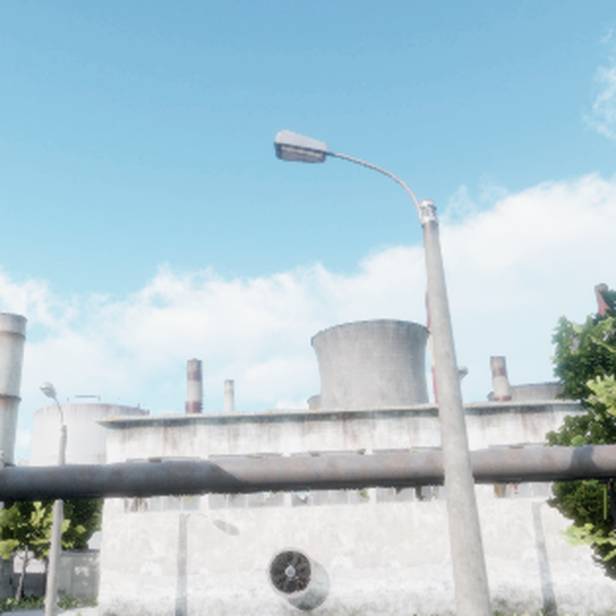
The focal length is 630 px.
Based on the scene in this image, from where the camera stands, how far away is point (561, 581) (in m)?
29.0

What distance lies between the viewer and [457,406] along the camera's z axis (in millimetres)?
9047

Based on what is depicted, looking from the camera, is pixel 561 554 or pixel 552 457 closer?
pixel 552 457

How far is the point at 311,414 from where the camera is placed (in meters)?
31.6

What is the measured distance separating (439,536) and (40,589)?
3624cm

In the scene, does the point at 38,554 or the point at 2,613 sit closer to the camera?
the point at 2,613

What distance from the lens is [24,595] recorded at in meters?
46.5

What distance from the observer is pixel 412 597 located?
28.6 meters

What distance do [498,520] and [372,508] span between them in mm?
6026

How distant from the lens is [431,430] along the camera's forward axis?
31447 millimetres

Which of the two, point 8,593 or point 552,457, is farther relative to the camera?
point 8,593

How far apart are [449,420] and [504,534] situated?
23.9 metres

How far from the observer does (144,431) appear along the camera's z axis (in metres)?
31.1

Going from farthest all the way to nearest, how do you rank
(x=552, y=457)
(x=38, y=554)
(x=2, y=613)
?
(x=38, y=554) > (x=2, y=613) > (x=552, y=457)

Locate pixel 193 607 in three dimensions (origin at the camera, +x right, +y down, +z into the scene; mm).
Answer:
(-5330, 14052, 28280)

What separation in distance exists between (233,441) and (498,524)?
1343 centimetres

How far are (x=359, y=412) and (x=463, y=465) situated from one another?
76.1 ft

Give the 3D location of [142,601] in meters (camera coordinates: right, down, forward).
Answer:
(-7.73, 13.83, 28.32)

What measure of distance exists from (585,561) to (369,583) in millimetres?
10221

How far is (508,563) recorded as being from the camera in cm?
2926

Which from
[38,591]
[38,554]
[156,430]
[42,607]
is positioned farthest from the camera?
[38,591]

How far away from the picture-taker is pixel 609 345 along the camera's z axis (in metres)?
15.8

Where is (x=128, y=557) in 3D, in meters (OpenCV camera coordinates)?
(-8.54, 12.05, 28.99)
